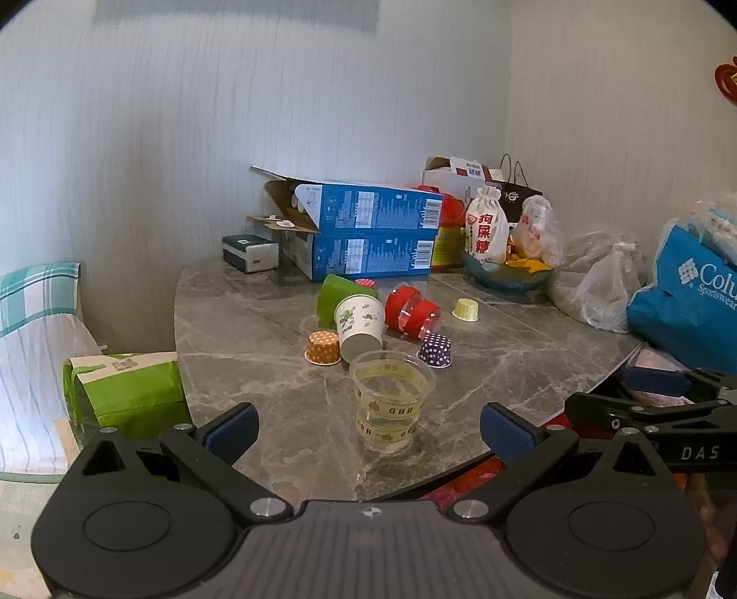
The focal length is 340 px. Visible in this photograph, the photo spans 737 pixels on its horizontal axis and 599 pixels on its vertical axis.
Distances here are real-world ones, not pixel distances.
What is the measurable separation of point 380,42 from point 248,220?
64.9cm

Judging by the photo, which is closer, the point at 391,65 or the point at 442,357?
the point at 442,357

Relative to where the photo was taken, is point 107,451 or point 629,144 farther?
point 629,144

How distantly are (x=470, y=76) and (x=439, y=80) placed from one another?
15.4 centimetres

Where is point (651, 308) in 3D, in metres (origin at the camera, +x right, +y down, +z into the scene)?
(0.600, -0.042, 0.544)

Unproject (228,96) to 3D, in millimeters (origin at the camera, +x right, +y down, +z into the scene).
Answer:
(-335, -553, 637)

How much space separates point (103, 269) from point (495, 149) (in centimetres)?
132.3

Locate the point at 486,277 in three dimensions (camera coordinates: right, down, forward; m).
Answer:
(0.264, -0.113, 0.735)

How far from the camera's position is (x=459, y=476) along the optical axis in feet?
0.951

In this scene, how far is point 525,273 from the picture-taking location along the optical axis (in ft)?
2.251

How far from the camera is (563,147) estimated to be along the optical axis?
2.986ft

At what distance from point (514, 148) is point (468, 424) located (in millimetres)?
1152

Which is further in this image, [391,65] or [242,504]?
[391,65]

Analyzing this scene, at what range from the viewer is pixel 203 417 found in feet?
1.010

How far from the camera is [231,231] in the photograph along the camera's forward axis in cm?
79.4

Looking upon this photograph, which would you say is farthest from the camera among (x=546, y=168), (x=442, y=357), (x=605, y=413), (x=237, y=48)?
(x=546, y=168)

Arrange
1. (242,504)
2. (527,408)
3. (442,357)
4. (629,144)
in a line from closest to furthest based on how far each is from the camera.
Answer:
(242,504) < (527,408) < (442,357) < (629,144)

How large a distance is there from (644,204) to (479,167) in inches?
21.38

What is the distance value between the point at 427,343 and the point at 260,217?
56.9cm

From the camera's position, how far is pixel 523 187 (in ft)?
3.345

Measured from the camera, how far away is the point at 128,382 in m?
0.428

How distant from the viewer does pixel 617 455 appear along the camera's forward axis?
0.227ft

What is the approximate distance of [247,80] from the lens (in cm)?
63.7
